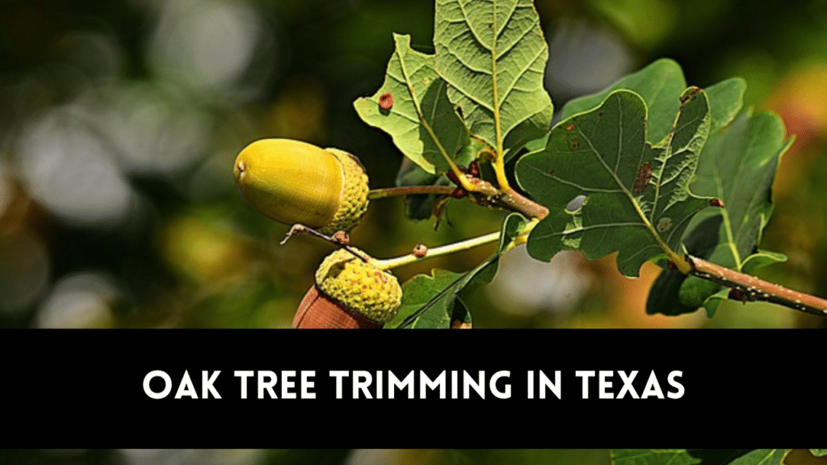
Between the green oak leaf near (734, 223) and the acorn near (302, 184), the one more in the foreground is the acorn.
A gripper closing on the acorn near (302, 184) needs an opening of about 0.016 metres.
The straight-line distance between the green oak leaf near (734, 223) and the acorn near (302, 184) is 0.119 metres.
In real life, the acorn near (302, 184) is about 0.027 metres long.
